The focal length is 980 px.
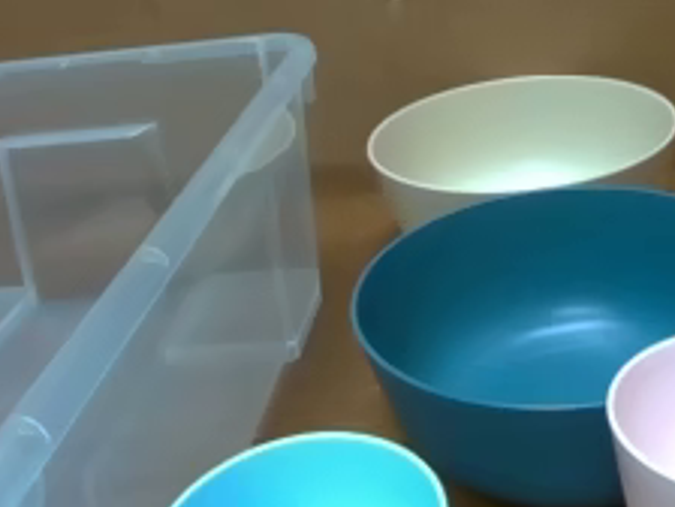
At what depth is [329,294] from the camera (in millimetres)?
531

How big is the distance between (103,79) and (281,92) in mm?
147

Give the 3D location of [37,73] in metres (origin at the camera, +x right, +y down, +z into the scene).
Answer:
(-0.153, -0.093, 0.522)

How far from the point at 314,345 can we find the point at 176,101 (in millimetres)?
145

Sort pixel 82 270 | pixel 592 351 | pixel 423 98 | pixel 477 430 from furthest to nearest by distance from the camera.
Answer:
pixel 423 98 → pixel 82 270 → pixel 592 351 → pixel 477 430

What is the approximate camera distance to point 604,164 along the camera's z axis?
564mm

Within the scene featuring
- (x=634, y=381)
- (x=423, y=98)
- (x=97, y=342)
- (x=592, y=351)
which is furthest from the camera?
(x=423, y=98)

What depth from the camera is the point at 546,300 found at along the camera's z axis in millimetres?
453

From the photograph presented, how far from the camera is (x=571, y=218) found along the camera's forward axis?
17.56 inches

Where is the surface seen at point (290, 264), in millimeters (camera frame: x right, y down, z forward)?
(-20, 5, 450)

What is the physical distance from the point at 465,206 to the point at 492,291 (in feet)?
0.144

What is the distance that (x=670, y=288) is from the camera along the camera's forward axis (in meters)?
0.426

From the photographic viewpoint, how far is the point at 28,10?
2.096ft

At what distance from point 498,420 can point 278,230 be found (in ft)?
0.479

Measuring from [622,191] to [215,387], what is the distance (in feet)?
0.660

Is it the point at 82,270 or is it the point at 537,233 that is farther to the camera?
the point at 82,270

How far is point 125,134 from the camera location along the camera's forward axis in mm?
524

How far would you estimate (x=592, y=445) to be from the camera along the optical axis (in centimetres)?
31.0

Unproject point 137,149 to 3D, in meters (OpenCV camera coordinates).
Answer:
(-0.103, -0.055, 0.526)

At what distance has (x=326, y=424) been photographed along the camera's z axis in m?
0.431

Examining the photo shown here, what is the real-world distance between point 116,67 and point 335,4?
0.491 ft

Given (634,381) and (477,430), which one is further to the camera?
(477,430)

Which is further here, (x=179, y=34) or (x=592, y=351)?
(x=179, y=34)
